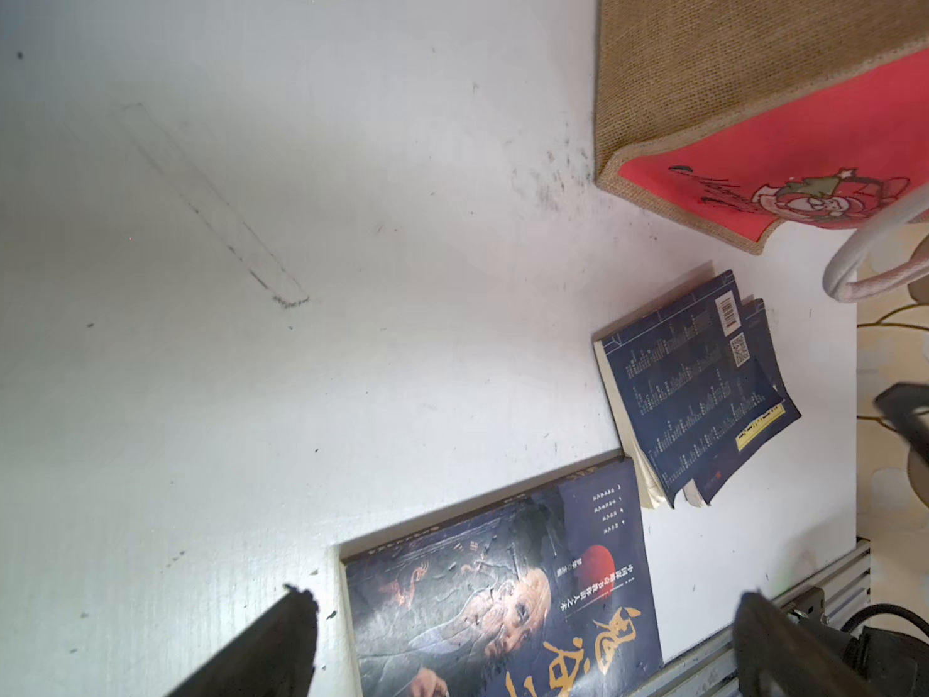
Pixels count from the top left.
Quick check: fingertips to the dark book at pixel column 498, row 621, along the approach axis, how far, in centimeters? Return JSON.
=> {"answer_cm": 9.6}
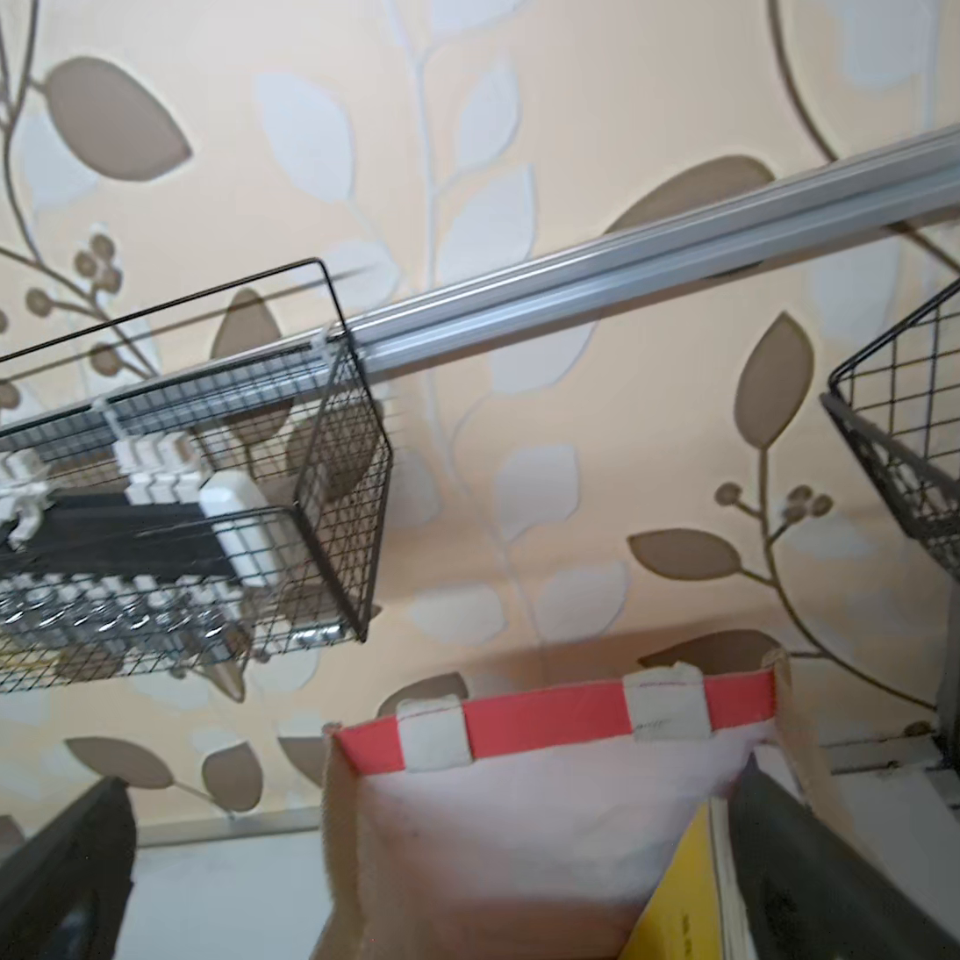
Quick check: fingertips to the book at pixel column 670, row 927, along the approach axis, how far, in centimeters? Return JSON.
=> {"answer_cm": 11.4}
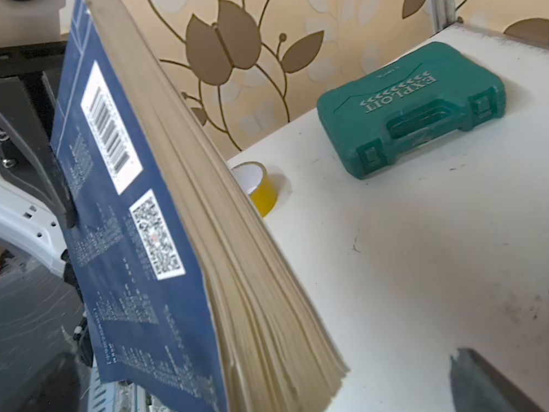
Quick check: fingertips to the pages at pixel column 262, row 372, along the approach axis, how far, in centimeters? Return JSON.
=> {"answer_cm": 1.7}
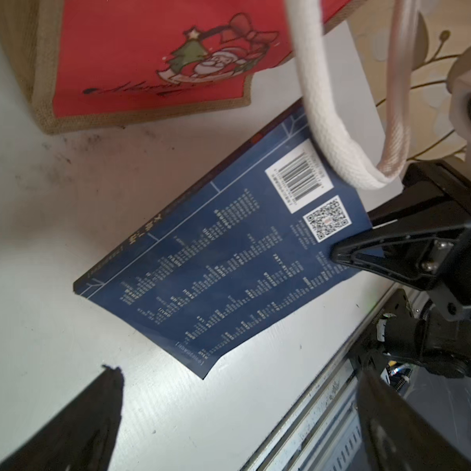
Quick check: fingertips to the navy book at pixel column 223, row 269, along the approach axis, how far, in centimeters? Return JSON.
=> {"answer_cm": 9.3}
